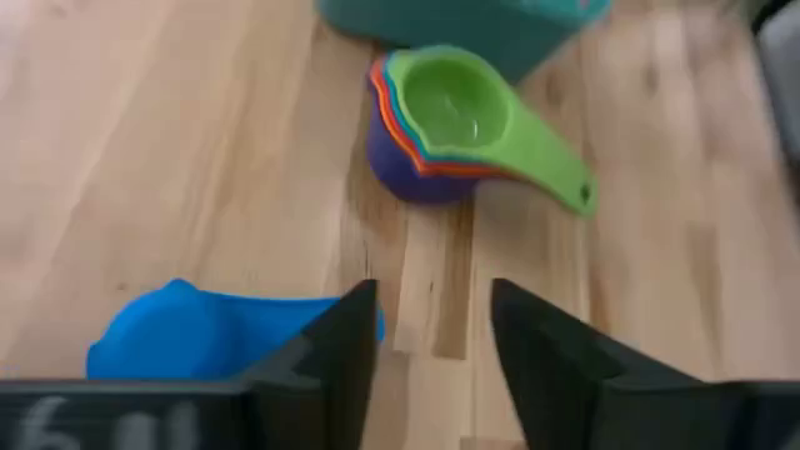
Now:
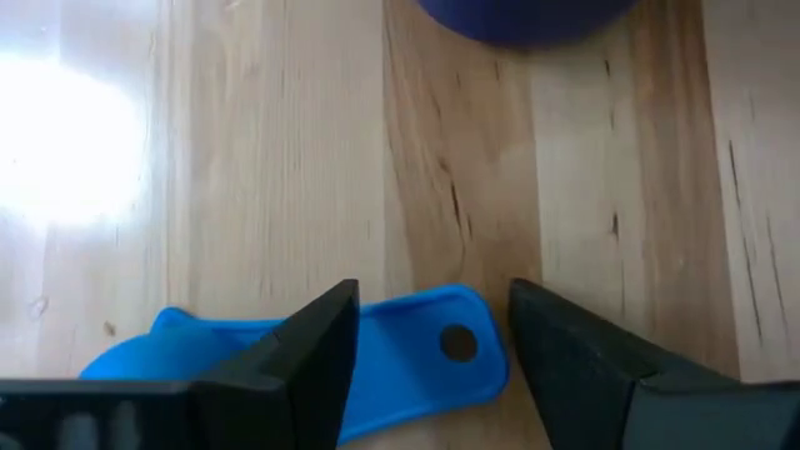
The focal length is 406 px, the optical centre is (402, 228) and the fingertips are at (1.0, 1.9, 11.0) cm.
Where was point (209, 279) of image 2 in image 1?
[212, 266]
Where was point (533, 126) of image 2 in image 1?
[407, 237]
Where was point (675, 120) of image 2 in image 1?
[459, 252]
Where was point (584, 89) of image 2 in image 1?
[429, 228]
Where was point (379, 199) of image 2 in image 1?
[328, 250]
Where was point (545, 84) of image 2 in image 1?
[415, 220]
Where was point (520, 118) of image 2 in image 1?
[402, 232]
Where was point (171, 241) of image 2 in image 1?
[190, 238]
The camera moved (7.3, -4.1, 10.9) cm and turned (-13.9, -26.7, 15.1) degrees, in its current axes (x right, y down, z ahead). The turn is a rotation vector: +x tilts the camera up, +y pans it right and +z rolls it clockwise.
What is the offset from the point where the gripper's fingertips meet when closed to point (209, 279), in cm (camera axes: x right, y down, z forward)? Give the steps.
Match in image 1: (212, 266)
Lens distortion: small
With the camera's turn undone = (212, 266) rotated by (13.9, 26.7, -15.1) degrees = (415, 187)
Disparity in x = 415 − 209 = 206 px
Pixels from centre = 415 − 402 = 13 px
Depth = (focal length × move right − pixels from centre × move ahead) / disparity = (406 × 7.3 − 13 × 10.9) / 206 = (2963.8 − 141.7) / 206 = 2822.1 / 206 = 13.7 cm
Right of the camera = (x − centre x) × depth / focal length = (209 − 402) × 13.7 / 406 = -6.5 cm
Down from the camera = (y − centre y) × depth / focal length = (279 − 228) × 13.7 / 406 = 1.7 cm
Offset = (right, down, depth) − fingertips = (-6.5, 1.7, 13.7) − (1.0, 1.9, 11.0) = (-7.5, -0.2, 2.7) cm
Would the fingertips close on that exact spot? no
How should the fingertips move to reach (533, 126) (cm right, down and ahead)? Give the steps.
Match in image 1: (407, 237)
Lens distortion: small
With the camera's turn undone = (407, 237) rotated by (13.9, 26.7, -15.1) degrees = (602, 101)
Disparity in x = 602 − 533 = 69 px
Pixels from centre = 602 − 402 = 200 px
Depth = (focal length × move right − pixels from centre × move ahead) / disparity = (406 × 7.3 − 200 × 10.9) / 69 = (2963.8 − 2180) / 69 = 783.8 / 69 = 11.4 cm
Right of the camera = (x − centre x) × depth / focal length = (533 − 402) × 11.4 / 406 = 3.7 cm
Down from the camera = (y − centre y) × depth / focal length = (126 − 228) × 11.4 / 406 = -2.9 cm
Offset = (right, down, depth) − fingertips = (3.7, -2.9, 11.4) − (1.0, 1.9, 11.0) = (2.7, -4.8, 0.4) cm
Would the fingertips close on that exact spot? no
